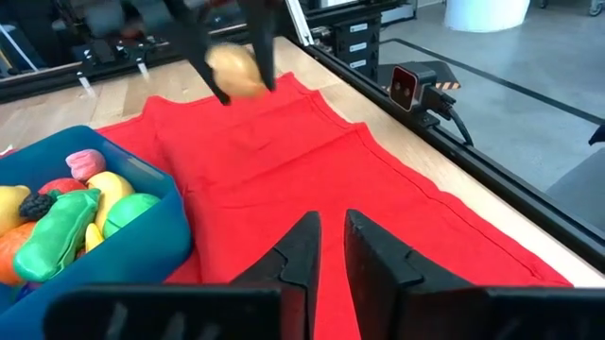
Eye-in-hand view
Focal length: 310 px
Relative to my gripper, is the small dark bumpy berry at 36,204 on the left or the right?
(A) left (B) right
A
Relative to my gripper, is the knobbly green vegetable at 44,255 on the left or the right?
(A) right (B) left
B
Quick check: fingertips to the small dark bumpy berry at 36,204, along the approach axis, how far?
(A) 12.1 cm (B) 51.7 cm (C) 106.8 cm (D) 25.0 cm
A
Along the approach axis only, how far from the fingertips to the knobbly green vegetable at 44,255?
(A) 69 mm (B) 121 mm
A
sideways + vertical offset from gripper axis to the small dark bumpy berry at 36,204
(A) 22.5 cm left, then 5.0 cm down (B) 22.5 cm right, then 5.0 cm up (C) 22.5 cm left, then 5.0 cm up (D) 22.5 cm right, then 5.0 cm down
A
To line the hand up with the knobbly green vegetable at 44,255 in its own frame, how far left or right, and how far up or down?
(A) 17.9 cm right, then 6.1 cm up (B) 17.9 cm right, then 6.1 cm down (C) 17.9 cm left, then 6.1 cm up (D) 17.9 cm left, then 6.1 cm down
D
